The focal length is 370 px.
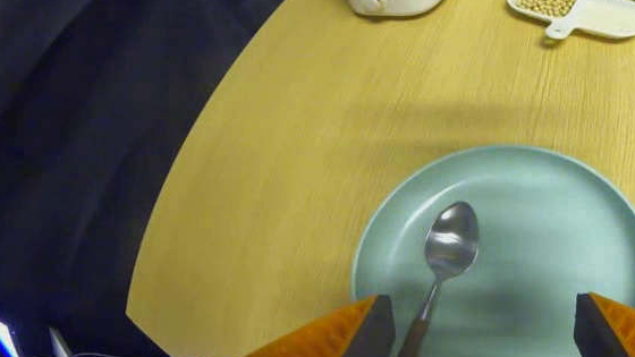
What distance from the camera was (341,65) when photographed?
0.40 m

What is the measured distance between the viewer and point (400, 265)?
24.5 cm

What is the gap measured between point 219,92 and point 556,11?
1.431 feet

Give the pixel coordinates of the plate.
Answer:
(568, 237)

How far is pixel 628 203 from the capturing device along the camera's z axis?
0.17 meters

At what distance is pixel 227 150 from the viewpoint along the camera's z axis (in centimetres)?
42.4

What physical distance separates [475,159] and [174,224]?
1.142ft

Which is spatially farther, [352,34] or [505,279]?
[352,34]

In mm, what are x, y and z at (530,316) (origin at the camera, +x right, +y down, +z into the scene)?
(121, 102, 187)

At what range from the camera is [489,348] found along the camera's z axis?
192 mm

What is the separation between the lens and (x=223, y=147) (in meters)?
0.43

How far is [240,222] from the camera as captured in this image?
0.36 m

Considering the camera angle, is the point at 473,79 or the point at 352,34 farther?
the point at 352,34

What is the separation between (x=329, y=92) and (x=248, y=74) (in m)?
0.16

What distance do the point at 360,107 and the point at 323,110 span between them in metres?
0.04

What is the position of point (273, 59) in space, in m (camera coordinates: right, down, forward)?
(-0.070, -0.175, 0.480)

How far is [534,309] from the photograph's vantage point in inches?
7.37

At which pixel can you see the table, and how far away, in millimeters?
[319, 112], 375 millimeters

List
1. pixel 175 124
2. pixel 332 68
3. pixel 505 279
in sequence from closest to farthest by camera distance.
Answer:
pixel 505 279, pixel 332 68, pixel 175 124
